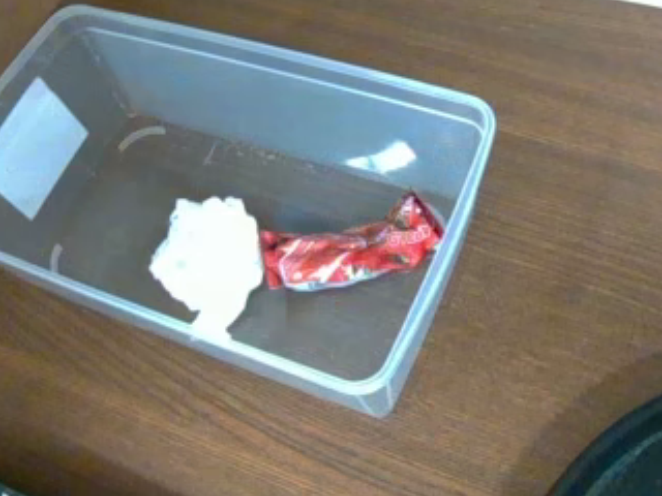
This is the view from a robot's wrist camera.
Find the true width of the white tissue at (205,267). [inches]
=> 3.0 inches.
